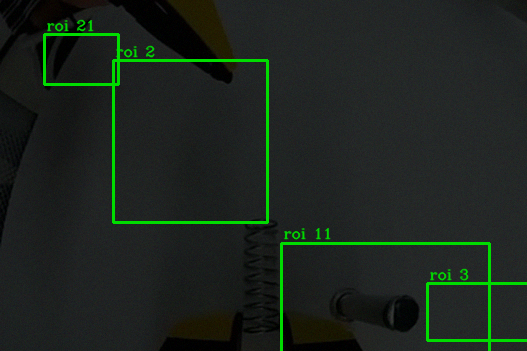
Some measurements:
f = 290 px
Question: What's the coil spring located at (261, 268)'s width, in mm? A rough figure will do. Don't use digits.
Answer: sixteen millimetres

